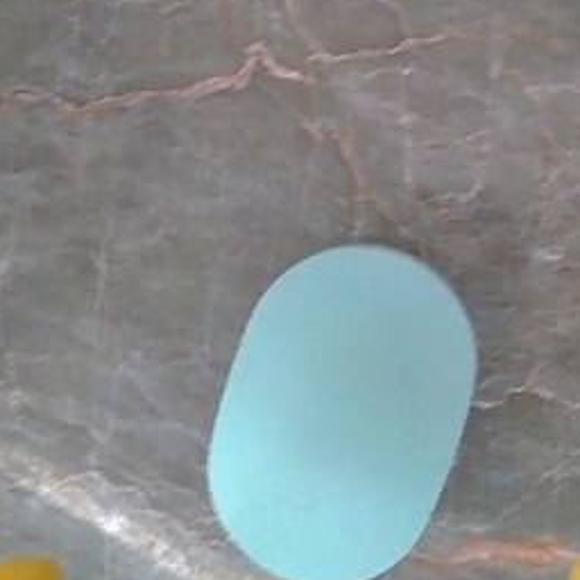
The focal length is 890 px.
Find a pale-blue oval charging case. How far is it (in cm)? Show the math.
Pixel: (338, 415)
Edges: (228, 380), (455, 450)
Size in pixels = √((455 - 228)² + (450 - 380)²) = 238 px
True size ≈ 4.1 cm
Distance from the camera = focal length · true size / size in pixels = 890 · 4.1 / 238 = 15.3 cm
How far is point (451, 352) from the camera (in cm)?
14.7
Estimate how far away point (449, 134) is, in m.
0.168
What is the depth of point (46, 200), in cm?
18.1
